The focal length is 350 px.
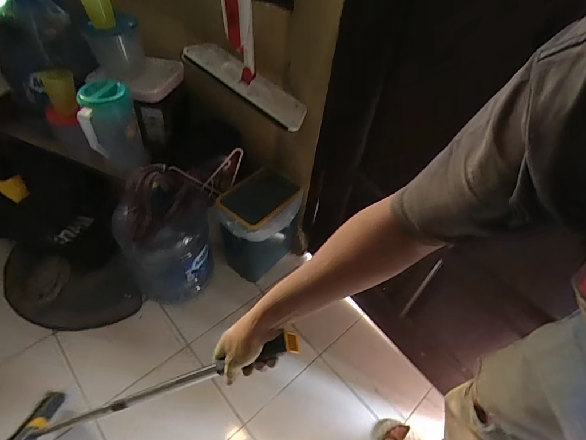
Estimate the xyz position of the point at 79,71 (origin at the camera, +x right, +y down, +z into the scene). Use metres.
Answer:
(-0.696, -0.485, 1.130)

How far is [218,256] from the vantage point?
133.7 cm

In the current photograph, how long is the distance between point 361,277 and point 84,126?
0.836m

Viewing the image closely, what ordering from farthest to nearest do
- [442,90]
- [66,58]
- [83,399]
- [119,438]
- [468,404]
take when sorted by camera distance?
[66,58] → [83,399] → [119,438] → [442,90] → [468,404]

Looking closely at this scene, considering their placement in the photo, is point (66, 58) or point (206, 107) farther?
point (66, 58)

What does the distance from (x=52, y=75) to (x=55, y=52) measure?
0.188 metres

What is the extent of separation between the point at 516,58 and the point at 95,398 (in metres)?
1.355

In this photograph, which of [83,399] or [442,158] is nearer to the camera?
[442,158]

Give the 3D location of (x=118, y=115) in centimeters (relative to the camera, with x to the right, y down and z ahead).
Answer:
(-48.3, -28.9, 95.6)

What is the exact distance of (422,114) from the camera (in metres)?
0.748

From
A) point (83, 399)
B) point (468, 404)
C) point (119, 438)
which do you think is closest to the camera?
point (468, 404)

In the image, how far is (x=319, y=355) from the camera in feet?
3.633

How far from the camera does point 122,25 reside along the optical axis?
94.3cm

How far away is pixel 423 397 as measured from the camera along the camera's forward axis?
3.432 feet

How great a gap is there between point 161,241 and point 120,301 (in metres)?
0.346

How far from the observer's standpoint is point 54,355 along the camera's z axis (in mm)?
1032

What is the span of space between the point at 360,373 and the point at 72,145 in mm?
1143

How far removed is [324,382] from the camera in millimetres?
1063

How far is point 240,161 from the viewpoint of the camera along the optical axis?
1.089 meters

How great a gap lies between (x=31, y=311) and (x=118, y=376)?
37.7cm

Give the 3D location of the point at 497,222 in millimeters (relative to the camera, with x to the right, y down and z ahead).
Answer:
(172, 2, 292)

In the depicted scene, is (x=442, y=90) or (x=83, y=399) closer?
(x=442, y=90)

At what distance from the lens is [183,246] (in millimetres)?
982
